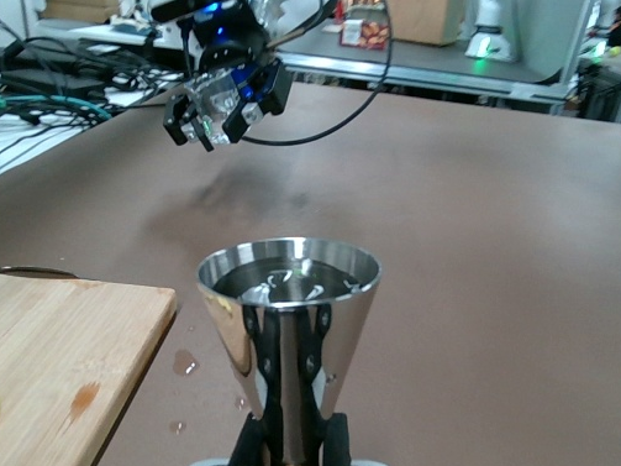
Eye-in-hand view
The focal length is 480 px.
foreground pick, the jigger at (288, 317) vs pixel (140, 317) - The jigger at (288, 317).
pixel (116, 313)–the jigger at (288, 317) distance - 11.1 in.
pixel (221, 310) observed depth - 4.2 in.
pixel (615, 137)/pixel (464, 286) closer to camera - Pixel (464, 286).
less depth (pixel (315, 367) vs pixel (116, 313)) - Pixel (315, 367).
